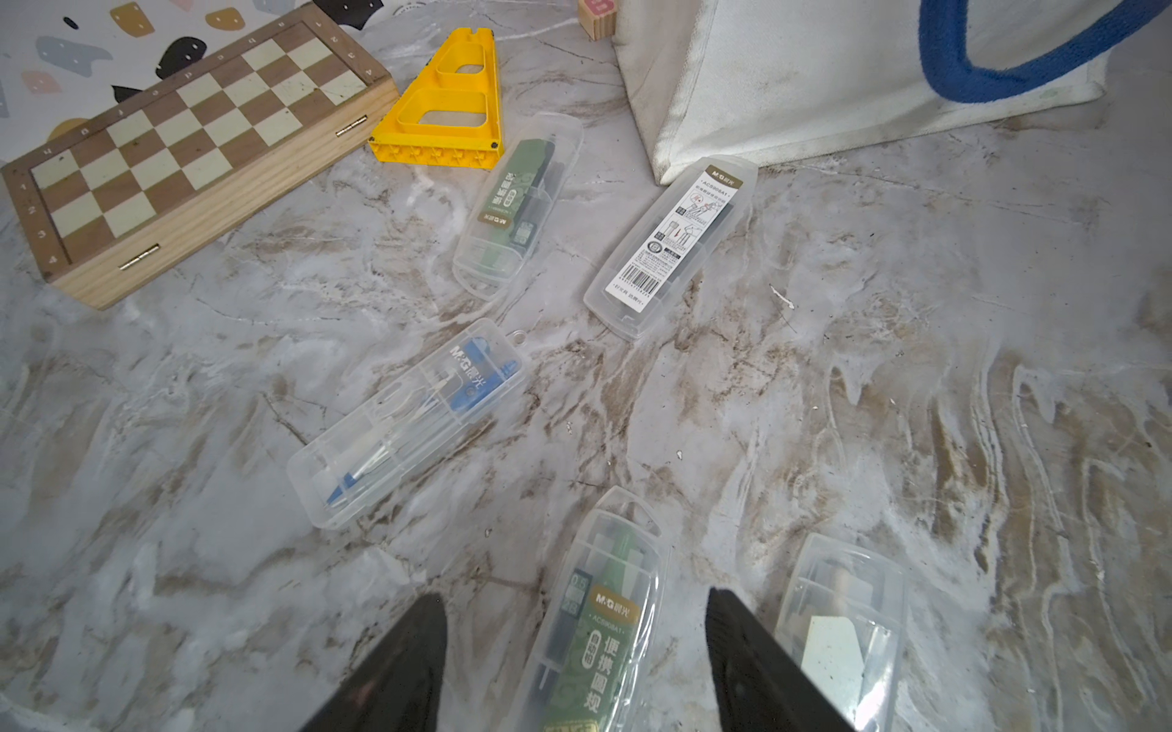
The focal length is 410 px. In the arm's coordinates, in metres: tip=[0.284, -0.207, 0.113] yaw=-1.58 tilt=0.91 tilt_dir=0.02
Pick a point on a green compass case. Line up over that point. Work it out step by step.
Green compass case: pixel (603, 640)
Going straight down, the gripper lands at: (588, 601)
Gap right in the image ≈ 0.006 m
Gap up in the image ≈ -0.013 m
Image right, in the arm's axes = (cos(yaw), sin(yaw)) = (cos(-1.58), sin(-1.58)) = (-0.009, -1.000)
Image up, in the arm's axes = (-sin(yaw), cos(yaw)) = (1.000, -0.009)
Move = gap right * image right + gap up * image up = 0.006 * (-0.009, -1.000) + (-0.013) * (1.000, -0.009) = (-0.013, -0.006) m
Goal = tip + move = (0.284, -0.207) + (-0.013, -0.006) = (0.271, -0.213) m
Length of the move = sqrt((-0.013)^2 + (-0.006)^2) = 0.014 m
Lined up to begin with (within 0.02 m)? 0.014 < 0.02, so yes
